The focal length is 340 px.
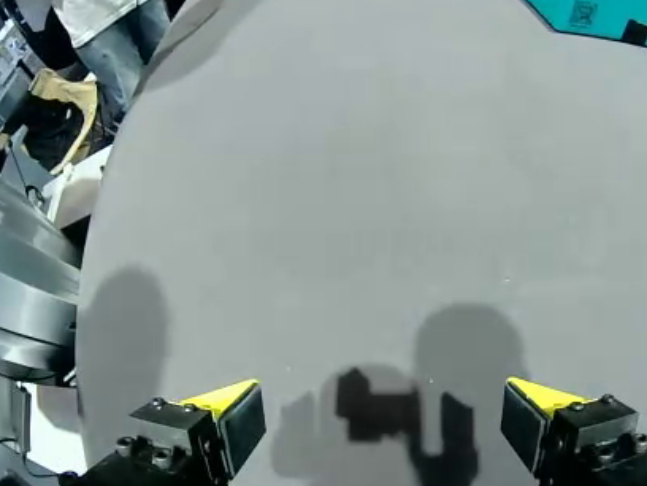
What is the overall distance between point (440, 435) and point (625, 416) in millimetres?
159

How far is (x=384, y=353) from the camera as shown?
0.700 feet

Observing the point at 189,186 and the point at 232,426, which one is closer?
the point at 232,426

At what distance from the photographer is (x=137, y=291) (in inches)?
11.19

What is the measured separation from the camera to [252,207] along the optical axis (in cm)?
28.5

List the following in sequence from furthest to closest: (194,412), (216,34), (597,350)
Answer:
(216,34)
(597,350)
(194,412)

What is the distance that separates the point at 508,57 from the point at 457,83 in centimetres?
8.7

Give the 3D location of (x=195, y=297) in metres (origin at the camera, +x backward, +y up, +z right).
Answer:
(-0.265, -0.043, -0.108)

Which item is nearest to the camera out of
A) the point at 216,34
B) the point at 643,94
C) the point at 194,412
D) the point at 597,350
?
the point at 194,412

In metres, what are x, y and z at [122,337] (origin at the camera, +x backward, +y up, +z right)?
(-0.269, -0.083, -0.194)

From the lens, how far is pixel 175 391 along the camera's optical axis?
238mm

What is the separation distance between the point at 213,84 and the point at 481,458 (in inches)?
18.48

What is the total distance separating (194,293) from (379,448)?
0.617ft

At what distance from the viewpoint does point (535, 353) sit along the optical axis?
0.186 metres

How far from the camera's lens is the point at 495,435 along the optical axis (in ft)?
0.564

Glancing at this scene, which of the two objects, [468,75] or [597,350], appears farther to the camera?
[468,75]

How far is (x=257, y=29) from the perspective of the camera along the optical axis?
1.377 feet

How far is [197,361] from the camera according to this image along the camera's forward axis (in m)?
0.243

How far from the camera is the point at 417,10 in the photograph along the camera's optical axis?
14.39 inches

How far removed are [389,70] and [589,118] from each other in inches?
8.55

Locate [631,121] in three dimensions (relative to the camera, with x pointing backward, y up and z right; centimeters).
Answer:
(-23.2, 14.5, 32.5)

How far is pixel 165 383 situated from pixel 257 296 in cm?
11.3

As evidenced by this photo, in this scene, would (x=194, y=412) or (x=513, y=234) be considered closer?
(x=194, y=412)
